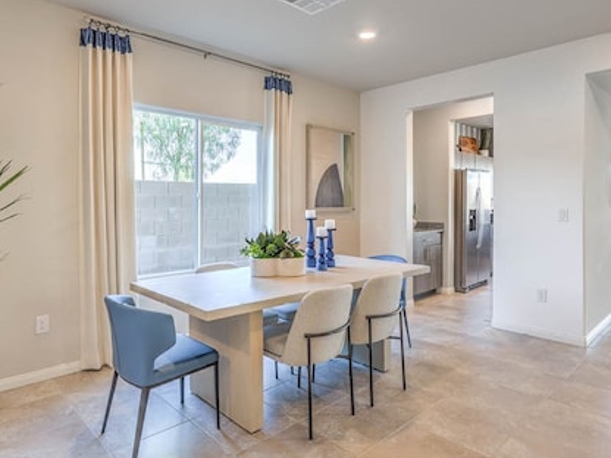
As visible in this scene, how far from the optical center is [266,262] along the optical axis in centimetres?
290

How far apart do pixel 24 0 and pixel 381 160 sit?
3939 millimetres

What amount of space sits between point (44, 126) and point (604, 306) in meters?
5.27

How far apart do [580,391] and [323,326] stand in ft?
6.37

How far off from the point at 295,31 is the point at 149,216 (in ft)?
6.51

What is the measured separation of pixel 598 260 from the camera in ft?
14.3

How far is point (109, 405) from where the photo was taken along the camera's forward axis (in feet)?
7.55

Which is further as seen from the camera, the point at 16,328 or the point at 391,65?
the point at 391,65

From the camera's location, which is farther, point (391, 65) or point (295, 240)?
point (391, 65)

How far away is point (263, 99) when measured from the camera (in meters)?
4.47

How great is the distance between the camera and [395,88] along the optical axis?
5.31m

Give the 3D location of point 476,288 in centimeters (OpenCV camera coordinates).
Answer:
(250, 88, 652)

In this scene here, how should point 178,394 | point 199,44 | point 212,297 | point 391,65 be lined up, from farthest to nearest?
point 391,65
point 199,44
point 178,394
point 212,297

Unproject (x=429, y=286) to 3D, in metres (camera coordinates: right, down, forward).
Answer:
(1.68, 0.80, 6.00)

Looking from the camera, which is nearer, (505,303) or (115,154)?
(115,154)

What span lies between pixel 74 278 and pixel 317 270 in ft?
5.99

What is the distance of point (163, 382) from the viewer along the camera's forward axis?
6.90 ft

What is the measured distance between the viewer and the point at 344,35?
374 cm

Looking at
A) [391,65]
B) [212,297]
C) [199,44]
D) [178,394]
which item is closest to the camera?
[212,297]

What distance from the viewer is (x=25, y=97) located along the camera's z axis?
9.51ft

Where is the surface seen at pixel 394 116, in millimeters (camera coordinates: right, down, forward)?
(1056, -1354, 5337)

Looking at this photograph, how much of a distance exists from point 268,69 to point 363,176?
75.2 inches

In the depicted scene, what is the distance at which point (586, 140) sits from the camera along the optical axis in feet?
13.1
